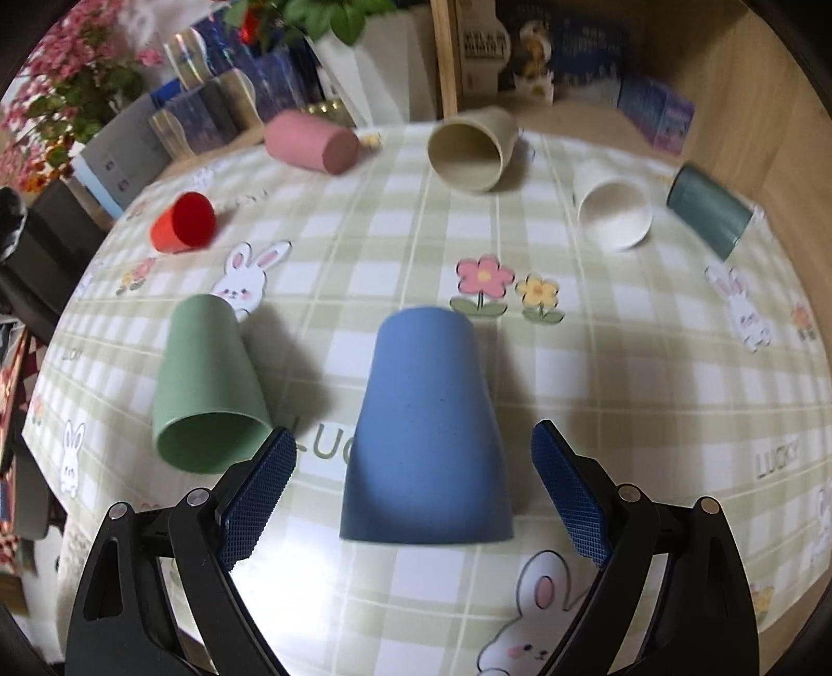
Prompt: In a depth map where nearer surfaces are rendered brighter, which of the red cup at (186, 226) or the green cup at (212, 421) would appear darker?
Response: The red cup

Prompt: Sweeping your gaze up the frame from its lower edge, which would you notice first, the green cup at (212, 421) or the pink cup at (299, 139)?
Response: The green cup

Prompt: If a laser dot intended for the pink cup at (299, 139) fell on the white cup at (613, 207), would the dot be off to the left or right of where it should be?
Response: Right

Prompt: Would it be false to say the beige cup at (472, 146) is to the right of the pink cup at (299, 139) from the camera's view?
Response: No

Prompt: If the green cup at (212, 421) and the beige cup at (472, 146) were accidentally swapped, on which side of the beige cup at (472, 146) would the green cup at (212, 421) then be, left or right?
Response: Right

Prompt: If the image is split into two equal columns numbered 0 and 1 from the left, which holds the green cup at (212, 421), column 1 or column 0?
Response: Column 0

